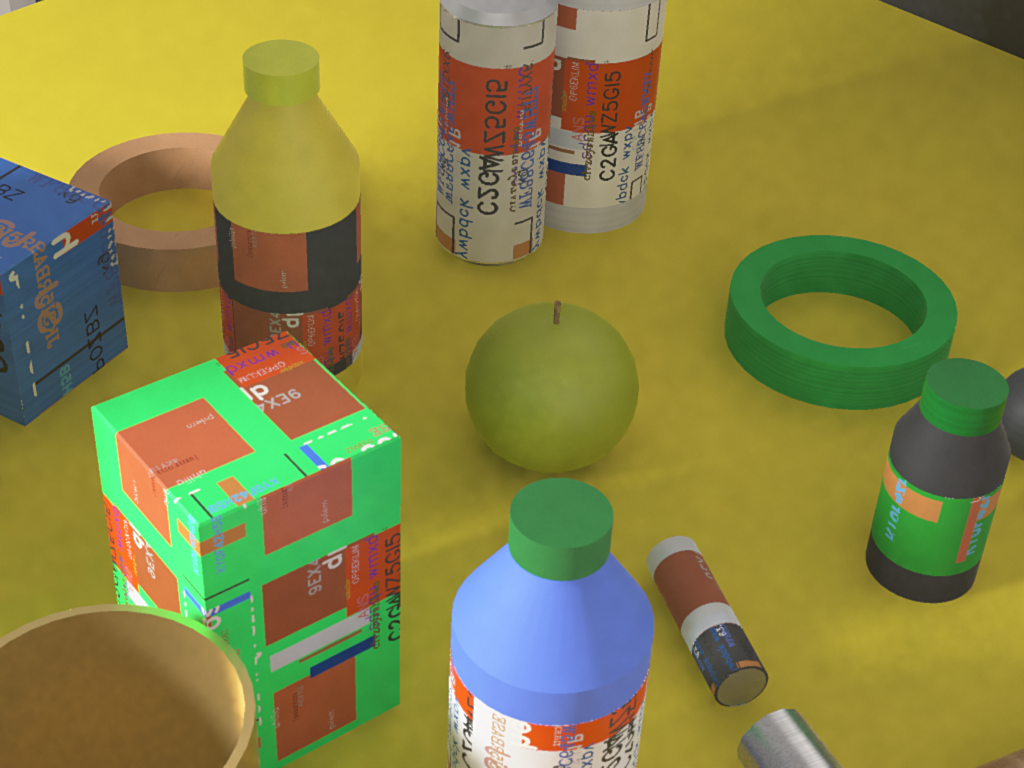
[request] Estimate how far from the lens the box at (265, 531) is. A rough figure will do.
[reply] About 21 inches.
[request] How far is the spot at pixel (987, 739) from where the picture was taken? A rough figure will do.
[reply] About 25 inches.
[request] What is the distance between the camera and the spot at pixel (241, 551)? A rough figure will do.
[reply] About 21 inches.
[request] Measure the straight-line distance from the bottle at (550, 642) to the box at (265, 531). A rough figure will do.
[reply] About 4 inches.
[request] Please tell me the depth of the bottle at (550, 642) as seen from the camera. A rough figure will do.
[reply] About 20 inches.
[request] How far is the spot at pixel (191, 163) from where the picture was taken? A rough figure will do.
[reply] About 35 inches.
[request] How much is the distance from the can at (493, 127) to the spot at pixel (241, 551)? A rough figure will do.
[reply] About 13 inches.
[request] Judging from the image, how far is the spot at pixel (191, 163) from the spot at pixel (103, 249)? A rough figure will do.
[reply] About 6 inches.
